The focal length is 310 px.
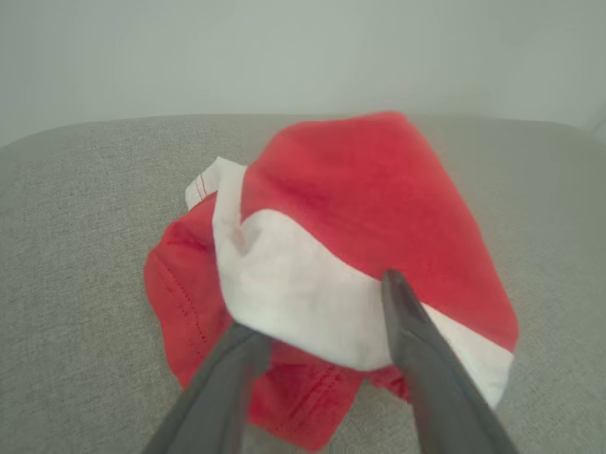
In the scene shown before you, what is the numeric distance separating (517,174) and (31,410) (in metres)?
0.39

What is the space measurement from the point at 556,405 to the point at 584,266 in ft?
0.42

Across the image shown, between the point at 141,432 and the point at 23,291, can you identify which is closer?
the point at 141,432

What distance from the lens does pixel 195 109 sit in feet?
1.18

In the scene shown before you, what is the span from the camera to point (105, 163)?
231 millimetres

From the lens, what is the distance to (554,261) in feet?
0.72

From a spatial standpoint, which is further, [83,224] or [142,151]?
[142,151]

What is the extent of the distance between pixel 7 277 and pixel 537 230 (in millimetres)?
359

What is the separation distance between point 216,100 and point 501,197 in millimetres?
313

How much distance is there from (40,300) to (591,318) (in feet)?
1.08

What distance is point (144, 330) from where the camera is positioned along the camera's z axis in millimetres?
149

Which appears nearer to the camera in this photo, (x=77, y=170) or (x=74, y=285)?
(x=74, y=285)

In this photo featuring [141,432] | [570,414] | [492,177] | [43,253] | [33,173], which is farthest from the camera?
[492,177]

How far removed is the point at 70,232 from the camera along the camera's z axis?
18.9 centimetres

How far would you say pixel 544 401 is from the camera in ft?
0.48

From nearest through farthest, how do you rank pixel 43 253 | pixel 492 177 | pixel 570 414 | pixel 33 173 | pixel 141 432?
pixel 141 432 < pixel 570 414 < pixel 43 253 < pixel 33 173 < pixel 492 177

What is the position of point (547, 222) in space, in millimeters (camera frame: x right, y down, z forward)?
(208, -4, 250)

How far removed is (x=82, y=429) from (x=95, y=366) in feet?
0.09

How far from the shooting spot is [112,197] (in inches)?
8.15

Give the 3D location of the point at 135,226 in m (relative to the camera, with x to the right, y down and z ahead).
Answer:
(-0.098, 0.000, 0.191)

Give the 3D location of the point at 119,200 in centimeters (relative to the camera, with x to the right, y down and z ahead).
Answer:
(-11.5, -1.7, 20.5)

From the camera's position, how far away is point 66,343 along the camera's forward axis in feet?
0.48

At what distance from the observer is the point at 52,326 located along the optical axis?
0.15 metres
